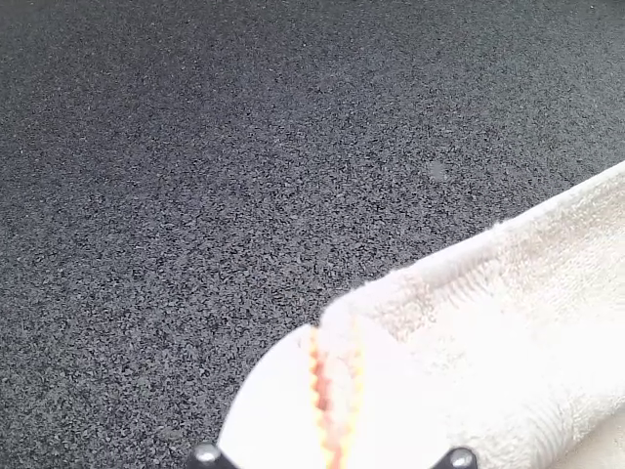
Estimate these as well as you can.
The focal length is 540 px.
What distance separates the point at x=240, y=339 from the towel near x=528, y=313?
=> 12.5 cm.
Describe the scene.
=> A white, fluffy cloth extends from the bottom of the view to the right side, over a dark grey speckled surface. Part of the gripper shows at the bottom edge, with orange ridged edges near the cloth. The lower part of the picture is very bright and washed out.
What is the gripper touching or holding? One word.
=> Towel
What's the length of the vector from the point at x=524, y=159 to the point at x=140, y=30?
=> 28.1 cm.
